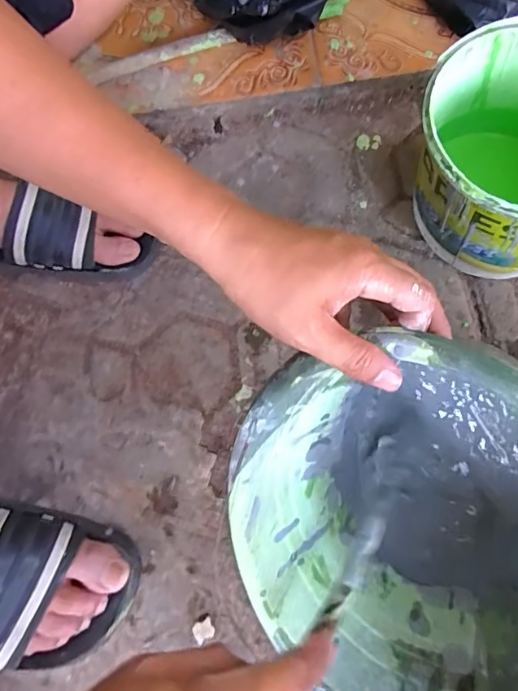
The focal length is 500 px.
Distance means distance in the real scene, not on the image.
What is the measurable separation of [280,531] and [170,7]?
0.608 metres

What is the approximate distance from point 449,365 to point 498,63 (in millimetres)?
304

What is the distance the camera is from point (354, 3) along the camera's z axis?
53.6cm

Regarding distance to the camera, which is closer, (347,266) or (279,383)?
(347,266)

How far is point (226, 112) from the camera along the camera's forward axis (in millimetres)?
579

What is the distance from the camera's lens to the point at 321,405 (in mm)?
408

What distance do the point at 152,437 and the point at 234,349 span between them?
10.7 cm

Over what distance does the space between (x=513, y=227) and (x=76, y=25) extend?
36.7 cm

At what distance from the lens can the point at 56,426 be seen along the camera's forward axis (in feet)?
1.859

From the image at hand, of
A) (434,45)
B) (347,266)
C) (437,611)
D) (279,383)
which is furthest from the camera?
(434,45)

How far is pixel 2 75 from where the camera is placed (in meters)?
0.255

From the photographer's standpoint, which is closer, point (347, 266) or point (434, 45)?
point (347, 266)

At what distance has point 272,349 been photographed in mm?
537

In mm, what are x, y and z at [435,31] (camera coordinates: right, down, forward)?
(219, -391, 513)

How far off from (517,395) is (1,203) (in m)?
0.490

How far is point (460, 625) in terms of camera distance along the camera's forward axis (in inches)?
15.73

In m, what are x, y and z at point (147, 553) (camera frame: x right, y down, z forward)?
(-0.082, 0.159, 0.533)

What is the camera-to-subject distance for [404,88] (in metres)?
0.538

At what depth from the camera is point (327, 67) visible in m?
0.544

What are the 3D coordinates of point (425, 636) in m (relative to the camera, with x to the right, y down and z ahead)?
(0.125, 0.187, 0.402)

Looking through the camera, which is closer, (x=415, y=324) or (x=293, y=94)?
(x=415, y=324)

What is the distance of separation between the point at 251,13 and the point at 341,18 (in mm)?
142

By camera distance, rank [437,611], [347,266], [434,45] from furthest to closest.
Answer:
[434,45], [437,611], [347,266]
